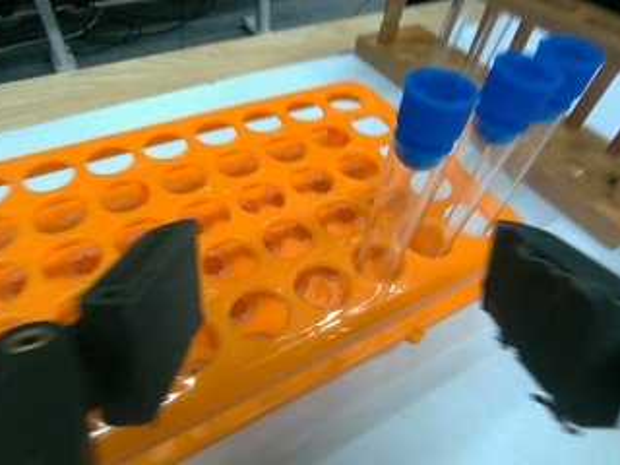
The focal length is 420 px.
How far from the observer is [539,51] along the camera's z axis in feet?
0.363

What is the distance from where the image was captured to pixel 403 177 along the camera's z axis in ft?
0.349

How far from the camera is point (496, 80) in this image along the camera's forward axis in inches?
3.95

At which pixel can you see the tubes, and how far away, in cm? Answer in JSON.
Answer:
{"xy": [431, 107], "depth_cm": 8.8}

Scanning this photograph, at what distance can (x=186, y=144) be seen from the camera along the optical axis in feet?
0.585

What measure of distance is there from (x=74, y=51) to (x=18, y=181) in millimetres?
1699

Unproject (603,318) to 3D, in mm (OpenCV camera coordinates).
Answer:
(45, 13, 64)

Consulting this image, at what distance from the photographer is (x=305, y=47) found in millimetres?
393

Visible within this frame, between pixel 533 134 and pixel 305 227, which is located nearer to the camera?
pixel 533 134

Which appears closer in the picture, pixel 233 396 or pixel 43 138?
pixel 233 396

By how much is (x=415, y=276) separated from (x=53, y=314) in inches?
4.44

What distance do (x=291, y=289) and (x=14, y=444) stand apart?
0.302ft

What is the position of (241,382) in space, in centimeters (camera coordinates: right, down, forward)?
(-1.9, 4.2, 11.7)

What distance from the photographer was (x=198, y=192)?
15.8 cm

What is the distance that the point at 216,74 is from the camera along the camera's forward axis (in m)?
0.350

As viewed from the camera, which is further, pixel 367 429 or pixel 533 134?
pixel 367 429

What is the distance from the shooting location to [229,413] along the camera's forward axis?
0.433ft

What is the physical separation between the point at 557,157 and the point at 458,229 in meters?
0.151
